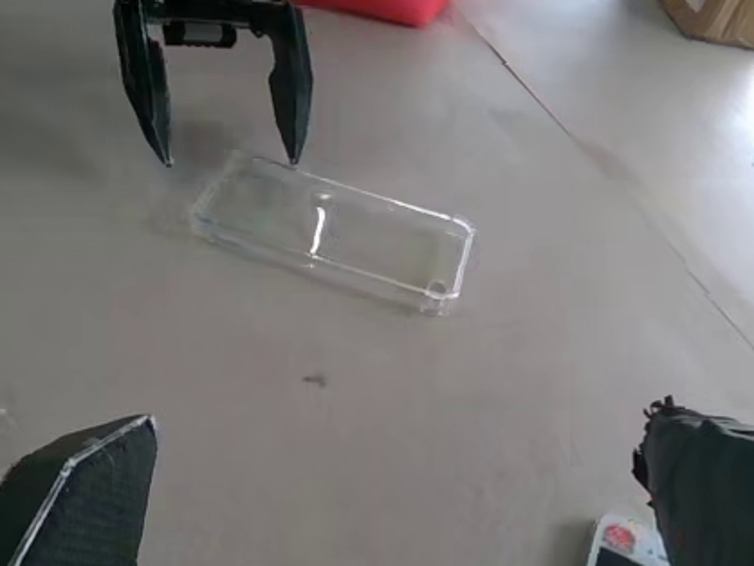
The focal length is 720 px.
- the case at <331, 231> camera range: 0.326 m
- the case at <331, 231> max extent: 0.126 m
